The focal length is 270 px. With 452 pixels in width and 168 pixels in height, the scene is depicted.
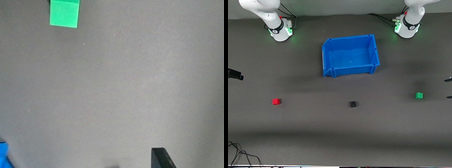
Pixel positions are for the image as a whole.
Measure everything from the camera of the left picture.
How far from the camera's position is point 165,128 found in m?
0.546

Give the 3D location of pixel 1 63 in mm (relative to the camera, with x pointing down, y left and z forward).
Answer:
(-33, 179, 422)

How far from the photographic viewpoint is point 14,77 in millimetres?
443

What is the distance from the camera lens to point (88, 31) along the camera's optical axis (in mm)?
386

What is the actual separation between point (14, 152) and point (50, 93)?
0.209m

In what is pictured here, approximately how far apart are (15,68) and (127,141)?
0.904ft

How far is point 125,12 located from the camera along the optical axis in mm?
368

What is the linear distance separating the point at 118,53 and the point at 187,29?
106 millimetres

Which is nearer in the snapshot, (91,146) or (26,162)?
(91,146)

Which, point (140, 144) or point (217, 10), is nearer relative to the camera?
point (217, 10)

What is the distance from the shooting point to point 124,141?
1.875ft

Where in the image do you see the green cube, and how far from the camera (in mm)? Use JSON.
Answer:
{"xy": [63, 8], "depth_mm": 326}

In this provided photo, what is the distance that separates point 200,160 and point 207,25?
35.0 cm

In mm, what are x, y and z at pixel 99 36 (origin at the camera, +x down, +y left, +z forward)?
(-70, 19, 393)

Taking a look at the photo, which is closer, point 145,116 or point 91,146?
point 145,116

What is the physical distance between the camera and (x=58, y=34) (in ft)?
1.273

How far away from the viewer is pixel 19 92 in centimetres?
46.8

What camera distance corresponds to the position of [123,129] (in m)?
0.545
